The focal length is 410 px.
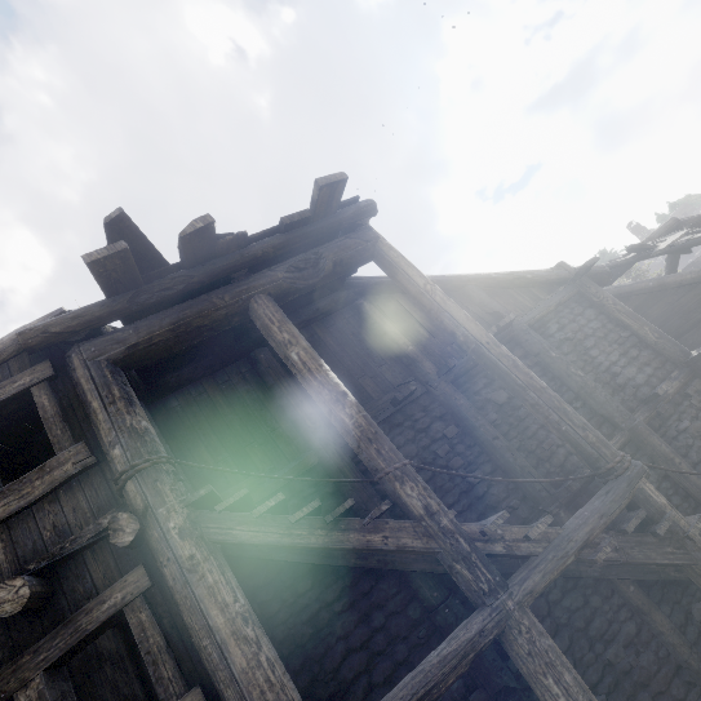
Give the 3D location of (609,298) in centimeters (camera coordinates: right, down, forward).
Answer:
(595, -118, 937)

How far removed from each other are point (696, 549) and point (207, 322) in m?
6.52

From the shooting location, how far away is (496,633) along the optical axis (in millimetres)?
3930

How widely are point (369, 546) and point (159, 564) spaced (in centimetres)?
212

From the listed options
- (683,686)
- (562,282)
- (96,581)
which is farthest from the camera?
(562,282)

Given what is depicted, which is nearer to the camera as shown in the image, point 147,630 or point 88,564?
point 147,630

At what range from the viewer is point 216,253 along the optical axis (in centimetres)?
587

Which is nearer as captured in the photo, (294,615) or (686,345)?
(294,615)

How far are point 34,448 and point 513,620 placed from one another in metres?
7.11

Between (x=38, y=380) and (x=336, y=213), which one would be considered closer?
(x=38, y=380)

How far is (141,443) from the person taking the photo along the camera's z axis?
465cm

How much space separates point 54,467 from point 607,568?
7731 millimetres

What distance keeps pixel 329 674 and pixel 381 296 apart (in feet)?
21.8

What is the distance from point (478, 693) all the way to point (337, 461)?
3.66m

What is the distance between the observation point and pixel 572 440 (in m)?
5.22

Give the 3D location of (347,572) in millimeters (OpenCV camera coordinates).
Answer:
(-35, 3336, 6103)

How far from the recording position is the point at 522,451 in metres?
7.39

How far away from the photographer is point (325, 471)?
686 cm

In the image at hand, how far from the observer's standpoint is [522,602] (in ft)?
13.4

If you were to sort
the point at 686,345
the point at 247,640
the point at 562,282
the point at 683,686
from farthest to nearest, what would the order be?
the point at 686,345 → the point at 562,282 → the point at 683,686 → the point at 247,640

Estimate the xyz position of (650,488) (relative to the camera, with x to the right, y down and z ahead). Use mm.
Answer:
(3619, 1671, 4853)

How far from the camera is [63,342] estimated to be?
530cm

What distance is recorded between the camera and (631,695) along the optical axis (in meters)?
5.56
